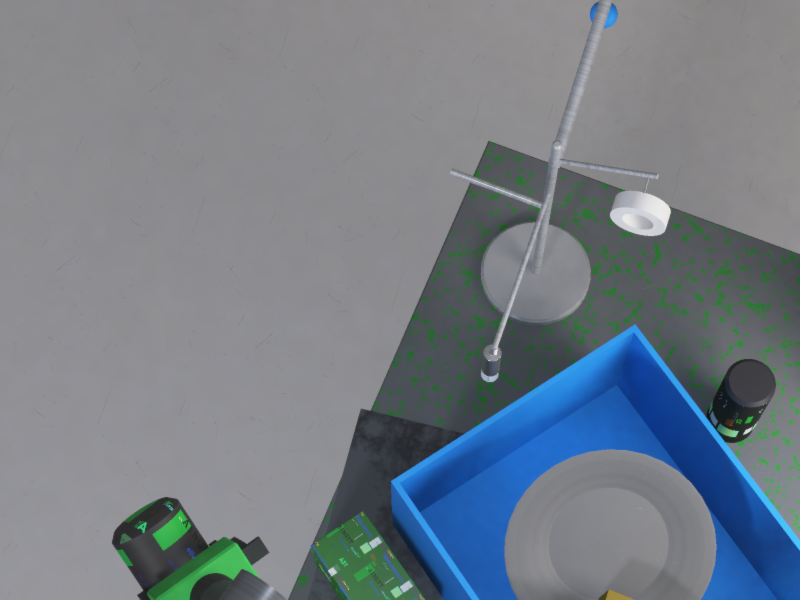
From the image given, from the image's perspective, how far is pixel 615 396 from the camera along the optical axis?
1.992m

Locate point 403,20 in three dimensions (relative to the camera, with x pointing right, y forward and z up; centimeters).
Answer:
(0.6, 299.1, 46.4)

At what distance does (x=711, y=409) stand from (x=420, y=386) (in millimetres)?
319

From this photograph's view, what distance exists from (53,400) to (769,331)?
119.9 centimetres

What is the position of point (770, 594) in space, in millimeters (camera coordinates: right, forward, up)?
(393, 1910, -312)

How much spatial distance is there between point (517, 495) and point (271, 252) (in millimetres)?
990

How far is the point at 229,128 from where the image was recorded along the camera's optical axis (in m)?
2.920

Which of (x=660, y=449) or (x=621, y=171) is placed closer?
(x=621, y=171)

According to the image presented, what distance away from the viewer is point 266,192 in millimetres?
2878

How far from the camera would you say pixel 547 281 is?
2.031 metres

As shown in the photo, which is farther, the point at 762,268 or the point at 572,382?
the point at 762,268

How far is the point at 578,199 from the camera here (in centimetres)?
208.4

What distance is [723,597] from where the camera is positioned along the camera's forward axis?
1910 mm

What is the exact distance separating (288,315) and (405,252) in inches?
8.29

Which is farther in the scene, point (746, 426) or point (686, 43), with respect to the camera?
point (686, 43)

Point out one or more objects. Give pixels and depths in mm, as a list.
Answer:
- plate (610,532): 1779 mm

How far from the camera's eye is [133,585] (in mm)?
2647

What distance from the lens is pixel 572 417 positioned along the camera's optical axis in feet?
6.508
